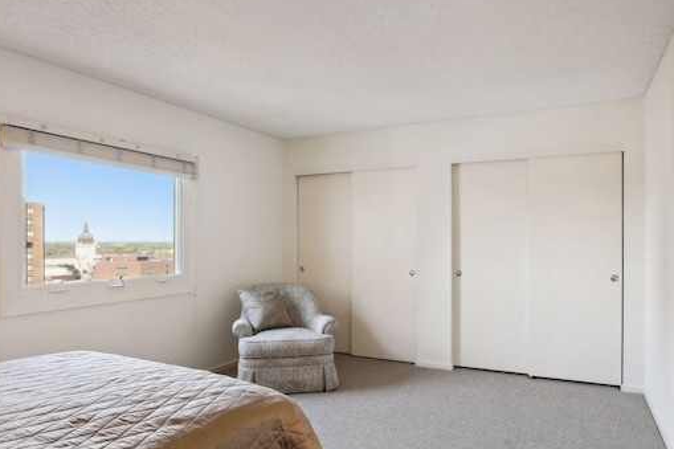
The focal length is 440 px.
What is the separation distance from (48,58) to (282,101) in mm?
1576

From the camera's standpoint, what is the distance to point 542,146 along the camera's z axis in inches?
152

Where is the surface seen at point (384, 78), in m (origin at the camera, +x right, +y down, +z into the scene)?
(0.35, -1.04, 3.20)

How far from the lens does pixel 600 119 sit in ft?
11.9

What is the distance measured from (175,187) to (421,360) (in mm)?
2834

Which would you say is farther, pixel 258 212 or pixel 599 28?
pixel 258 212

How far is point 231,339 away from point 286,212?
156cm

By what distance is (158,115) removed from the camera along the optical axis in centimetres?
379

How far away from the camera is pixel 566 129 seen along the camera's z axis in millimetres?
3765

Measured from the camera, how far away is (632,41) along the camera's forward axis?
2.53 m

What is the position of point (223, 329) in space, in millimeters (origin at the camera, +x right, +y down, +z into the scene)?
(-1099, 1023, 4344)

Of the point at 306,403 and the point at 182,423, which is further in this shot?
the point at 306,403

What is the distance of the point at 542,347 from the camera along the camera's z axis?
3797mm

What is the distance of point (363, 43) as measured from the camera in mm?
2636

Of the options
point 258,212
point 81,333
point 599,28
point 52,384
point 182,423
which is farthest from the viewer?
point 258,212

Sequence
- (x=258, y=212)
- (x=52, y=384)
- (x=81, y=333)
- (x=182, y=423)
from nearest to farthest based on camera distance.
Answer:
1. (x=182, y=423)
2. (x=52, y=384)
3. (x=81, y=333)
4. (x=258, y=212)

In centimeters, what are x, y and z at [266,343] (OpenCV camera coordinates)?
(-57, 97, 360)

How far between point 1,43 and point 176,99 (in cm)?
120

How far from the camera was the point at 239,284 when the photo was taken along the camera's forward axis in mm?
4524

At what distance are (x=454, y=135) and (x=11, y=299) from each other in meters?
3.67

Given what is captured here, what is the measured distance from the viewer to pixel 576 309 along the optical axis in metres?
3.68

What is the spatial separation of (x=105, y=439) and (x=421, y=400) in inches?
98.9
